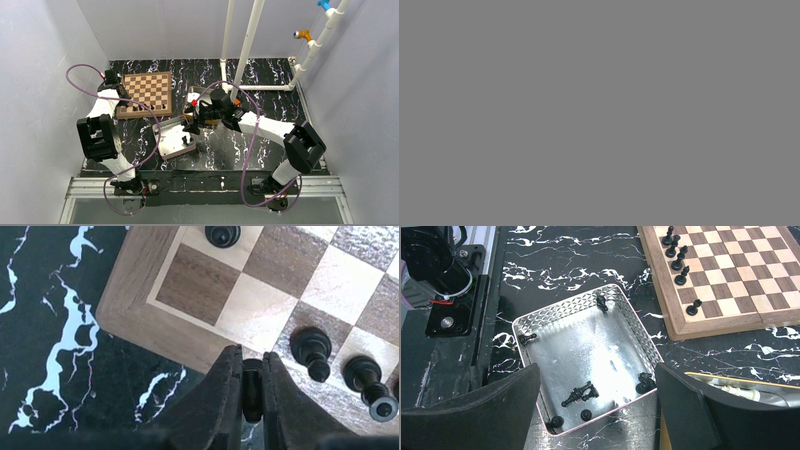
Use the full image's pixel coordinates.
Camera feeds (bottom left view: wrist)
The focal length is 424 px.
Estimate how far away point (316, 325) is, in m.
0.205
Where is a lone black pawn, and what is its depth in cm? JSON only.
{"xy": [221, 228], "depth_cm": 17.9}
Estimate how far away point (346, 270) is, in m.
0.198
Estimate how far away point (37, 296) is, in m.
0.221
